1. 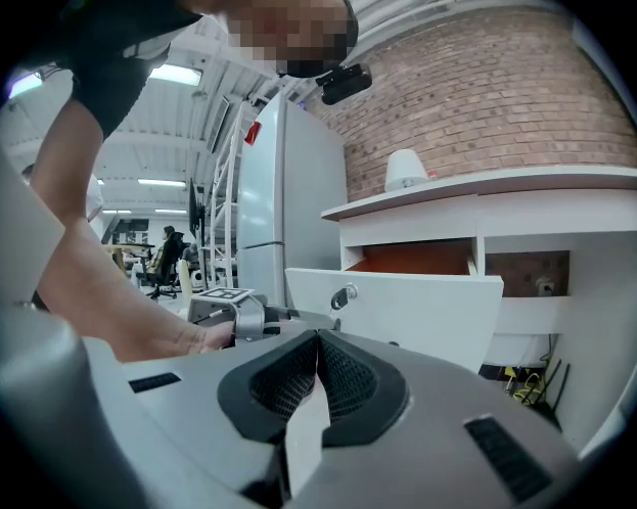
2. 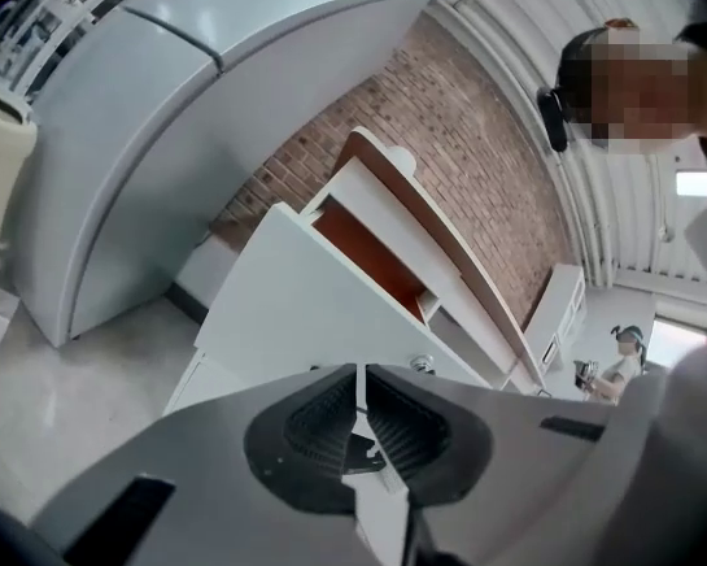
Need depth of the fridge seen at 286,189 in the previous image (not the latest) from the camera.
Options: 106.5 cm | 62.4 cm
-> 62.4 cm
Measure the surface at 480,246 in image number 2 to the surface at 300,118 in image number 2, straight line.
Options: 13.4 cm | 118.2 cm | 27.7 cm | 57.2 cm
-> 118.2 cm
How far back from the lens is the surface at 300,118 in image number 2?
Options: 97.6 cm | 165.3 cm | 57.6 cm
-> 57.6 cm
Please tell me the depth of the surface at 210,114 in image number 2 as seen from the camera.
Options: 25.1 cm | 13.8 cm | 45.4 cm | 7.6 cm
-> 25.1 cm
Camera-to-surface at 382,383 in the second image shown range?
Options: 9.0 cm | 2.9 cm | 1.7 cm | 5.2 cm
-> 9.0 cm
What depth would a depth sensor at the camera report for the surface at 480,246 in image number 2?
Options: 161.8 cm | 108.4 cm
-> 108.4 cm
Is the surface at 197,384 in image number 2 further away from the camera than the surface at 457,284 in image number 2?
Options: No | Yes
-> No
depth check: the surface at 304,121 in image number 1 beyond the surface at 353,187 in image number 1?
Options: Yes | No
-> No
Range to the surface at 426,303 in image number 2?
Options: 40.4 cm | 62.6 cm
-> 40.4 cm
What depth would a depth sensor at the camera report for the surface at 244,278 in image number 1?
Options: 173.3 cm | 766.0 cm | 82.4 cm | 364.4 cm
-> 82.4 cm
